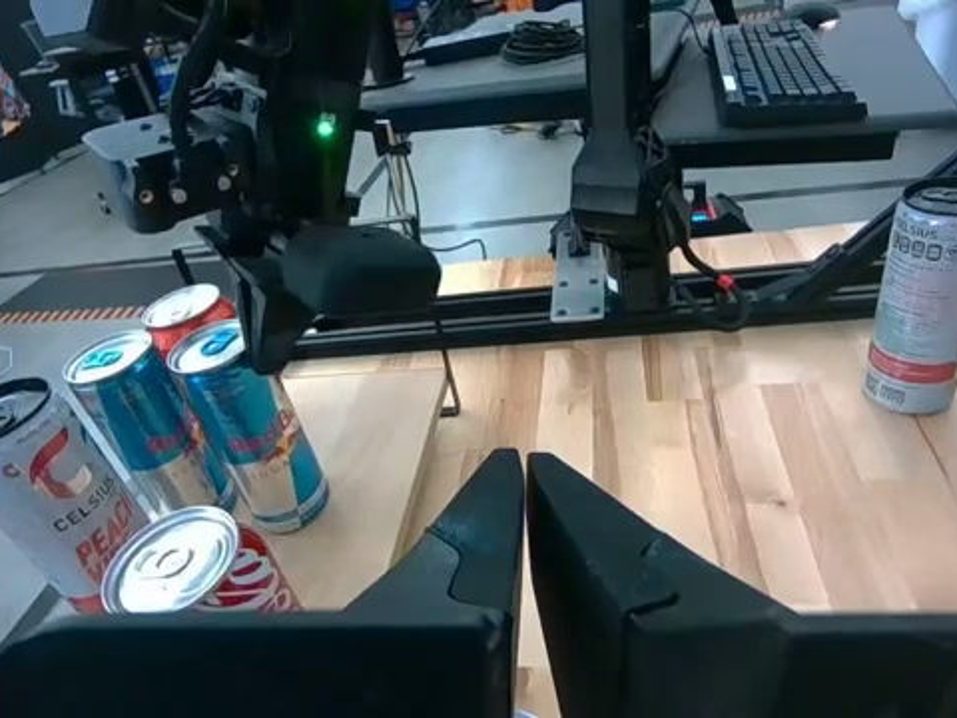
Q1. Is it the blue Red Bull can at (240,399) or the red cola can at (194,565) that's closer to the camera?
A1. the red cola can

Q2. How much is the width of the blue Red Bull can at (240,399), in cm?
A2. 5.2 centimeters

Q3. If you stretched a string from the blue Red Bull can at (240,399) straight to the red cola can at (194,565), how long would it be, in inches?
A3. 5.2 inches

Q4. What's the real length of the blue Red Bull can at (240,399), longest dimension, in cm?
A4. 14.2 centimeters

